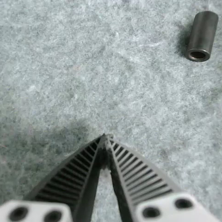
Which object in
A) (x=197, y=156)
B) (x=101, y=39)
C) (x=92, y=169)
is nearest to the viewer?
(x=92, y=169)

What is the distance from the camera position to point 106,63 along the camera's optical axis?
0.162 metres

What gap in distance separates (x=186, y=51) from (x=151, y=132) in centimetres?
6.9

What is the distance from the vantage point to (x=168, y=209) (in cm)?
6.7

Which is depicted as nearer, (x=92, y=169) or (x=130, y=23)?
(x=92, y=169)

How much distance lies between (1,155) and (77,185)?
8.8cm

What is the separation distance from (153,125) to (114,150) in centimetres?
4.9

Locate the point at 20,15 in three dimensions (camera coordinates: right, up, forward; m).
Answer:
(-0.075, 0.078, 0.175)

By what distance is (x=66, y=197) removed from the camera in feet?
0.265

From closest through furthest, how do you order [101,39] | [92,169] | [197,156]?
1. [92,169]
2. [197,156]
3. [101,39]

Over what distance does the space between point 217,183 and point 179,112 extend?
5.4 centimetres

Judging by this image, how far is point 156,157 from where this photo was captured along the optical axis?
0.145 metres

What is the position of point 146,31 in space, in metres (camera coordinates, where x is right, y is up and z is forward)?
(0.028, 0.063, 0.166)

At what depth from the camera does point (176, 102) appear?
15.3 centimetres

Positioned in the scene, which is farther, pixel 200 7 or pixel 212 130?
pixel 200 7

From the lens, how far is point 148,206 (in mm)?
69

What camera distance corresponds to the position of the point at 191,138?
0.482 ft

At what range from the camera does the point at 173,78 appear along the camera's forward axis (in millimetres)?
157

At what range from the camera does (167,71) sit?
0.519 ft

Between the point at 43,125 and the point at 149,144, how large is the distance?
0.256 feet

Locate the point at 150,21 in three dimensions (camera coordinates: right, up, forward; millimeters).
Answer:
(32, 72, 168)

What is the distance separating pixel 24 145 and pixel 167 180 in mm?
108
